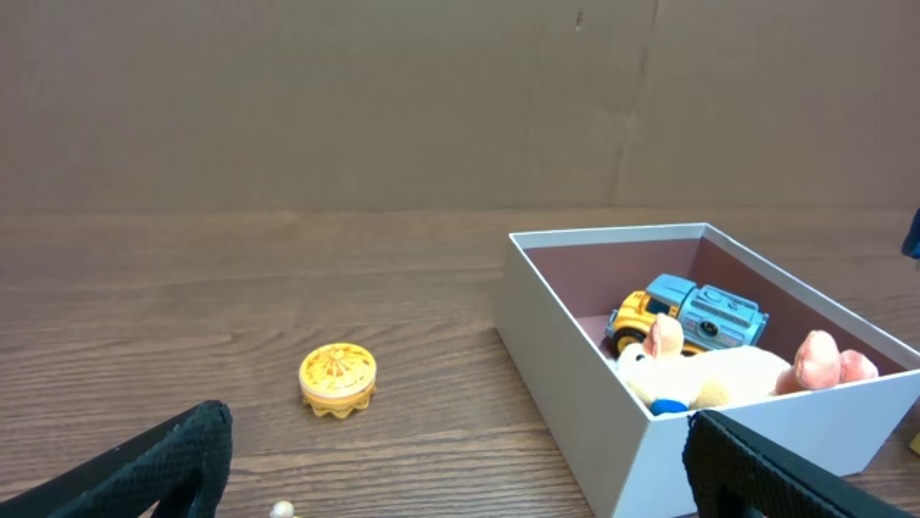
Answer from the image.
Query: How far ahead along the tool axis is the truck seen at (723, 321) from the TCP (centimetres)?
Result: 20.6 cm
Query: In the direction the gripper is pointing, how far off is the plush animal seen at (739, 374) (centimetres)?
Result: 15.6 cm
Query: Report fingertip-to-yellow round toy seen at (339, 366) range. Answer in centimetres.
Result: 24.0 cm
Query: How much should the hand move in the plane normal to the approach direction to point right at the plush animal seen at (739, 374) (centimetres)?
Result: right: 17.3 cm, then down: 11.7 cm
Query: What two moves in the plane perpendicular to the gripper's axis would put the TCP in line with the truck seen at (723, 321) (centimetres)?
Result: right: 18.6 cm, then down: 11.1 cm
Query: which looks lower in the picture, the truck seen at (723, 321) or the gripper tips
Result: the gripper tips
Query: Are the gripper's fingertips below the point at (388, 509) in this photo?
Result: no
